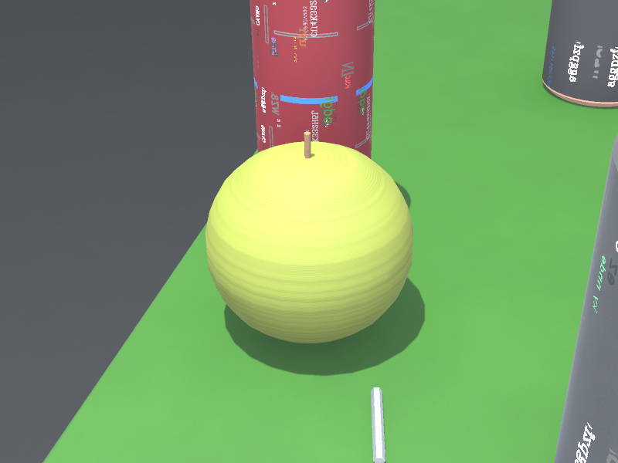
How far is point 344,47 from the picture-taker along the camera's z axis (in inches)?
14.79

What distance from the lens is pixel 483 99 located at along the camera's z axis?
572mm

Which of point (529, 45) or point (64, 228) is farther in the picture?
point (64, 228)

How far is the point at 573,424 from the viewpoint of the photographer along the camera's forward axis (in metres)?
0.28

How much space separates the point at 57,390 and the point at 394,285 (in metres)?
0.98

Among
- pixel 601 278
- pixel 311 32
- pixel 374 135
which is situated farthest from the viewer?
pixel 374 135

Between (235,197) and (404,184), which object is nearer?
(235,197)

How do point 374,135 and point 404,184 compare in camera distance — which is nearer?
point 404,184

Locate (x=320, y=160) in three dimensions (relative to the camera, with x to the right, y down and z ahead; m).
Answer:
(0.004, -0.027, 0.347)

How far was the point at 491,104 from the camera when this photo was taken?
56.5 cm

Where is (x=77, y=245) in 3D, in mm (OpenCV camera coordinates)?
(-390, 24, 1538)

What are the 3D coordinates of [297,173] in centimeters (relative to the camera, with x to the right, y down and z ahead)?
(-0.4, -2.2, 34.1)

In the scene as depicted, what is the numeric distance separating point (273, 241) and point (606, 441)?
133 millimetres

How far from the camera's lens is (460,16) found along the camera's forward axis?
2.285 ft

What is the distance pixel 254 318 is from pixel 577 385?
127 millimetres

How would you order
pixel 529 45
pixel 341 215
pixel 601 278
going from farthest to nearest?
1. pixel 529 45
2. pixel 341 215
3. pixel 601 278

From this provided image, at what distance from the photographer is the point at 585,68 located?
54.6cm

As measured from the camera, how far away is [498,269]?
41.8 cm

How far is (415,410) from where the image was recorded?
343 millimetres

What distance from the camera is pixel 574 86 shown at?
0.56m

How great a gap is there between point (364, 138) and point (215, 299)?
0.321 ft

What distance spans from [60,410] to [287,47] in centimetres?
94.7
